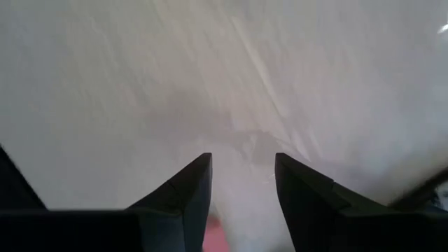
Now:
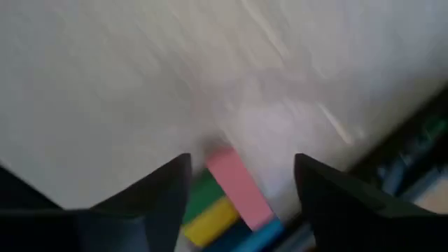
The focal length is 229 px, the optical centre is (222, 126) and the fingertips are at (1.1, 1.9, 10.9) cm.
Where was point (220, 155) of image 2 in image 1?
[209, 228]
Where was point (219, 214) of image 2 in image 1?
out of view
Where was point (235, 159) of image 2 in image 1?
[221, 235]
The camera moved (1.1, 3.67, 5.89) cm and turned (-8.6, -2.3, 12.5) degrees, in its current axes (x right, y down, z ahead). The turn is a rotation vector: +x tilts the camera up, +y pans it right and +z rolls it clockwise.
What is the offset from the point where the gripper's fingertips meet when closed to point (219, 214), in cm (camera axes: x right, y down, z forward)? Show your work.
Same point in image 1: out of view, so can't triangulate
Depth by eye ~ 20.9 cm
Right of the camera = (x - centre x) * depth / focal length = (219 - 222) * 20.9 / 229 = -0.3 cm
Down from the camera = (y - centre y) * depth / focal length = (214 - 126) * 20.9 / 229 = 8.0 cm
From the fingertips = (right, down, depth) - fingertips = (-0.3, 8.0, 20.9) - (1.1, 1.9, 10.9) = (-1.4, 6.1, 10.0) cm
Between the fingers? no
